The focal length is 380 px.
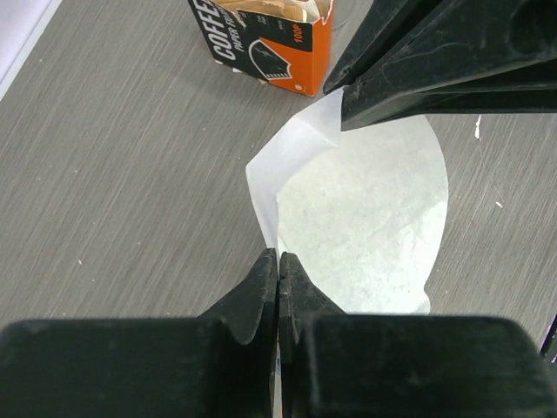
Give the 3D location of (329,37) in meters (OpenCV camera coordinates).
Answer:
(0.052, -0.173, 0.379)

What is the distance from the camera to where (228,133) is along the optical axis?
45.1 cm

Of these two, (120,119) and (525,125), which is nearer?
(525,125)

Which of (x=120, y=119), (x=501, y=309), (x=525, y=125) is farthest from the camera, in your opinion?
(x=120, y=119)

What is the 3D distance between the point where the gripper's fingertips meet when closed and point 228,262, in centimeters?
28.8

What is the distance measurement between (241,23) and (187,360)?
0.37 meters

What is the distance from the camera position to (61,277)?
1.469ft

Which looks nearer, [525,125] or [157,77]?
[525,125]

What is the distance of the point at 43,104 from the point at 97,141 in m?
0.10

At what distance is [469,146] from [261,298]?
1.318 ft

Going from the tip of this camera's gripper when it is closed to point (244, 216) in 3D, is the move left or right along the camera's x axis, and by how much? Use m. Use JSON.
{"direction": "left", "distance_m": 0.038}

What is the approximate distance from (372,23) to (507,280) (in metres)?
0.39

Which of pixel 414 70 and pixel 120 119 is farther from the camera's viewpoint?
pixel 120 119

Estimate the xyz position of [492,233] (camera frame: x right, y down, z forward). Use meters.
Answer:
(0.231, 0.027, 0.401)

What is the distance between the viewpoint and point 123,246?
44.5 centimetres

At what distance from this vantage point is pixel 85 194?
460mm

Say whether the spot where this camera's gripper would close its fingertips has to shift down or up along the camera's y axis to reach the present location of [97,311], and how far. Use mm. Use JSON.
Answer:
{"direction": "down", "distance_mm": 100}

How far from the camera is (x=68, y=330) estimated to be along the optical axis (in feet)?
0.11

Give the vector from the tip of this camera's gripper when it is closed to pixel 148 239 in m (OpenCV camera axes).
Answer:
(-0.152, 0.018, 0.293)

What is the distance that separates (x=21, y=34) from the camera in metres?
0.50

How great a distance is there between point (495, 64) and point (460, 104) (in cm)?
4.8

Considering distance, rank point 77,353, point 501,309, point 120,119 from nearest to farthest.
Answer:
1. point 77,353
2. point 501,309
3. point 120,119

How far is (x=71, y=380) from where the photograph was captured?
0.101ft

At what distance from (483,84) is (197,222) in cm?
37.7

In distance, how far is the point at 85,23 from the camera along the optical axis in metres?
0.49

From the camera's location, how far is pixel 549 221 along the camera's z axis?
396 mm

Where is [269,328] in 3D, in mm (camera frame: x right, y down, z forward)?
(-2, 23, 72)
